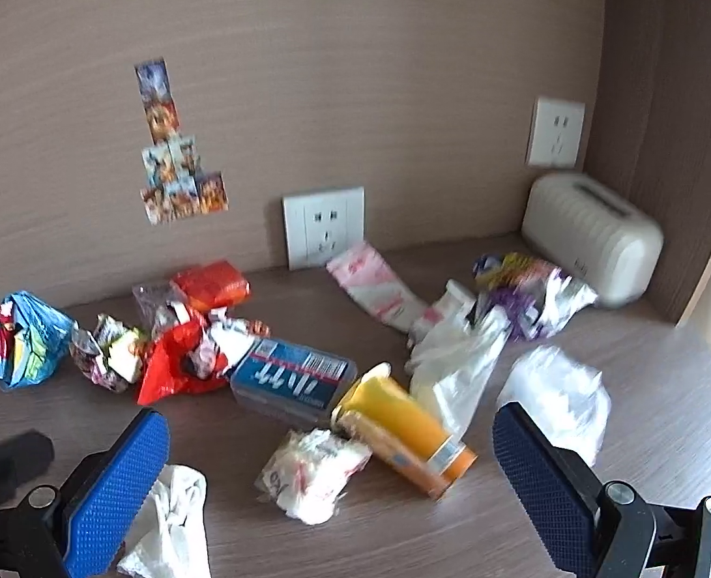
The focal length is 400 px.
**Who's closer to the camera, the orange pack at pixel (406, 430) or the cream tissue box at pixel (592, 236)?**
The orange pack

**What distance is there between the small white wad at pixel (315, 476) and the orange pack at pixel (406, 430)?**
6.3 centimeters

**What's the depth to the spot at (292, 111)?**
34.5 centimeters

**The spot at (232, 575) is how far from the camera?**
18.8 centimeters

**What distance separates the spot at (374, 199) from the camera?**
42.6 centimeters

